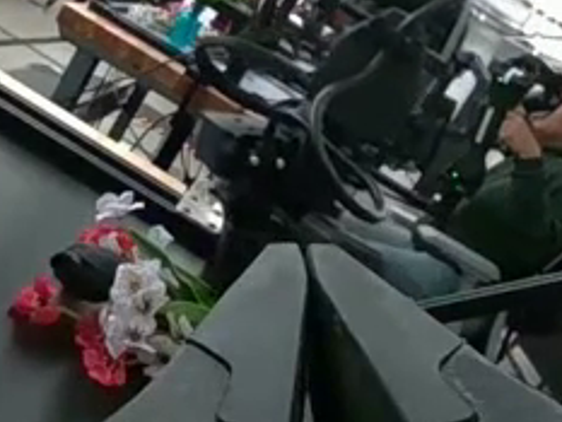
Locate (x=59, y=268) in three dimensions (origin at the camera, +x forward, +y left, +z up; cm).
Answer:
(50.4, 14.4, -3.7)

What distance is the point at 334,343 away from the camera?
8.6 centimetres

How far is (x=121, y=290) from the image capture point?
0.495 m

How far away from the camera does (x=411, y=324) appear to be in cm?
8.1

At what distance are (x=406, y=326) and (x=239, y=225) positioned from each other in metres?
0.477

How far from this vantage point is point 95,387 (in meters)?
0.461

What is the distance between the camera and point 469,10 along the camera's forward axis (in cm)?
53.2

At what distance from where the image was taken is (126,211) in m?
0.697

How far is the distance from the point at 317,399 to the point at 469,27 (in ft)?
1.608

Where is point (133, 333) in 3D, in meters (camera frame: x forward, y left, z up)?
(0.485, 0.091, -0.075)

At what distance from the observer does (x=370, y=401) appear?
0.246ft

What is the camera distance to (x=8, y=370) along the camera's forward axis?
429mm

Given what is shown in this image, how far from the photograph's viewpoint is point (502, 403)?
0.066 metres

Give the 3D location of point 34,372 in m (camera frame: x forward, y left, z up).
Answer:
(0.440, 0.139, -0.090)
